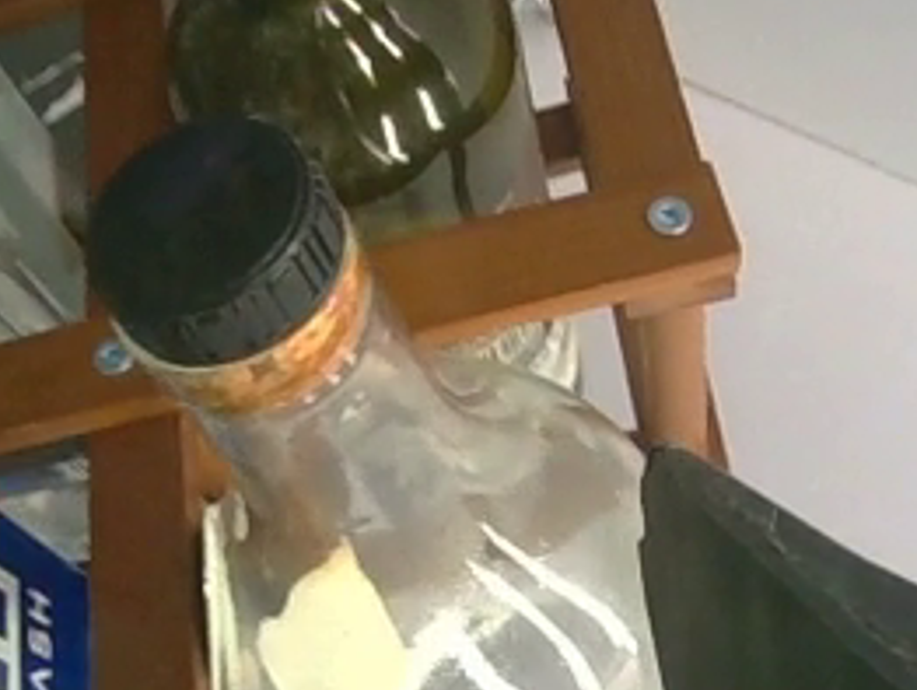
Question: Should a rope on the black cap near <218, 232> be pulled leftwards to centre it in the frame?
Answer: No.

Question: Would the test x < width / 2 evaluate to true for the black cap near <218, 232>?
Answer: Yes.

